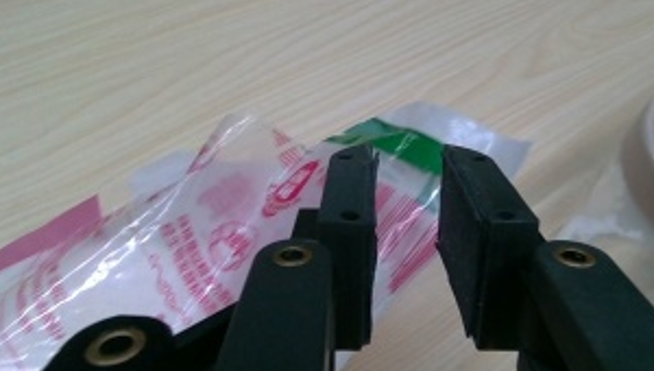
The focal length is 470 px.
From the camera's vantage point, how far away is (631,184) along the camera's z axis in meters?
0.145

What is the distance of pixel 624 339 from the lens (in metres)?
0.053

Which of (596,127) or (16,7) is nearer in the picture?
(596,127)

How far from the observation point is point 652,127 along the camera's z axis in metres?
0.142

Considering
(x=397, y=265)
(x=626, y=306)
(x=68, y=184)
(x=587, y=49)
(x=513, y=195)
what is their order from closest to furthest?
(x=626, y=306) → (x=513, y=195) → (x=397, y=265) → (x=68, y=184) → (x=587, y=49)

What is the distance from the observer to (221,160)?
0.576 feet

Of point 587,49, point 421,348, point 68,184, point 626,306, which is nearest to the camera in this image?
point 626,306

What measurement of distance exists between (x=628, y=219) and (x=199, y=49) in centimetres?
26.8

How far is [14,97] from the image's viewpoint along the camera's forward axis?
287 millimetres

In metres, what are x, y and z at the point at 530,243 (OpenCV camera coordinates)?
(0.035, 0.010, 0.077)

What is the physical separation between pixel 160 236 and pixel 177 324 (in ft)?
0.097

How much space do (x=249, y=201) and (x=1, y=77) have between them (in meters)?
0.210

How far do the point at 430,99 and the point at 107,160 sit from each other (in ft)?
0.604

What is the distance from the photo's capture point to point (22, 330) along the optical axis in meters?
0.149

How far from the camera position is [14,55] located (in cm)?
31.2

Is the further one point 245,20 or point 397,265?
point 245,20

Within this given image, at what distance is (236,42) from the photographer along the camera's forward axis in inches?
12.64

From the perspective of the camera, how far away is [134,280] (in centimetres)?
15.9

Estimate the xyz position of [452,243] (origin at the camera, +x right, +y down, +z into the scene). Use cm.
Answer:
(2.6, 1.2, 9.7)

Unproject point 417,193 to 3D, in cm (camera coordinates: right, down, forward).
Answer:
(2.9, 0.2, 14.6)

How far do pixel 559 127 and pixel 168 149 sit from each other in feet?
0.736

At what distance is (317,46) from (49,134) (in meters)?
0.165
